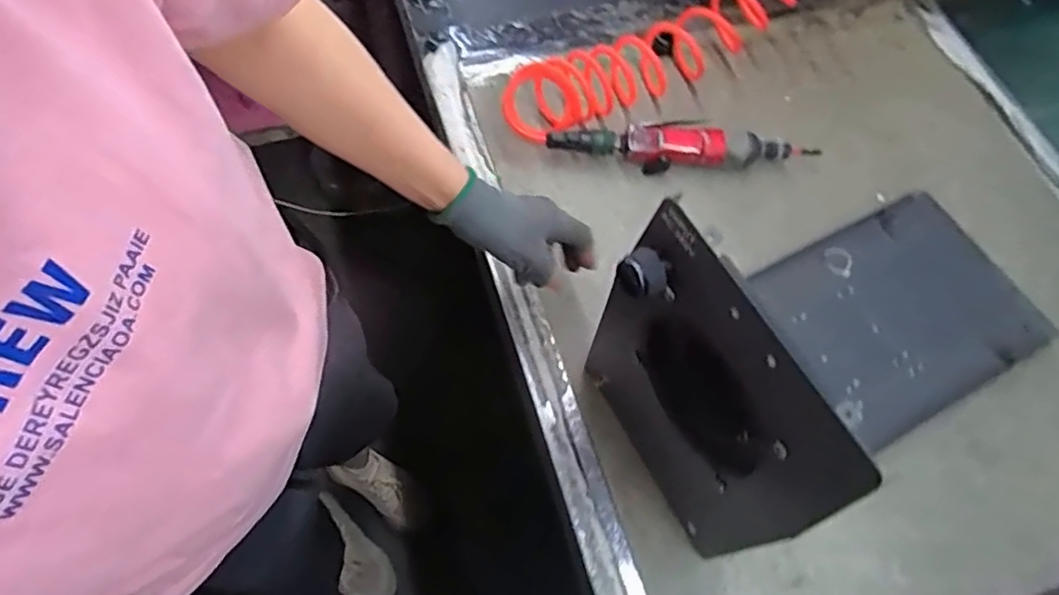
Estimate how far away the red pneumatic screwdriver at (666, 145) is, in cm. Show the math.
Edge pixels: (546, 135), (821, 154)
Physical size parallel to the image plane ≈ 30.6 cm
Apparent size = √((821 - 546)² + (154 - 135)²) = 276 px
Focal length ≈ 640 px
Depth = focal length · physical size / apparent size = 640 · 30.6 / 276 = 71.0 cm
